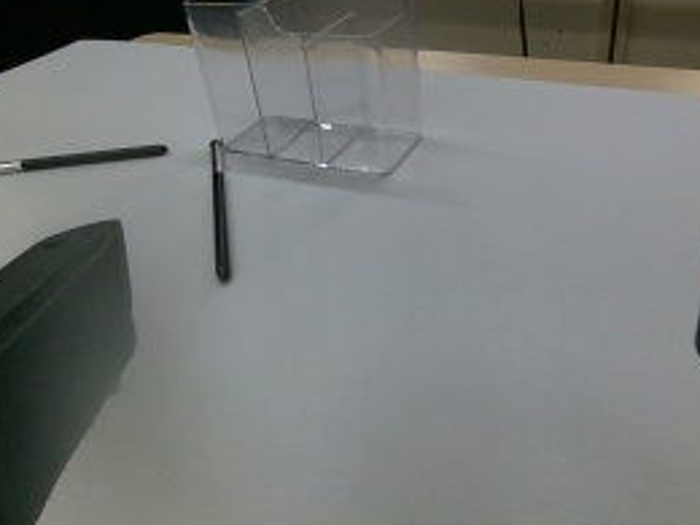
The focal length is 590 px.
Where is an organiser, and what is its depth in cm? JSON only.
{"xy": [302, 39], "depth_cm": 31.6}
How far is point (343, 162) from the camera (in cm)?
35.1
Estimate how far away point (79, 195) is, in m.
0.367
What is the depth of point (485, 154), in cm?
35.4
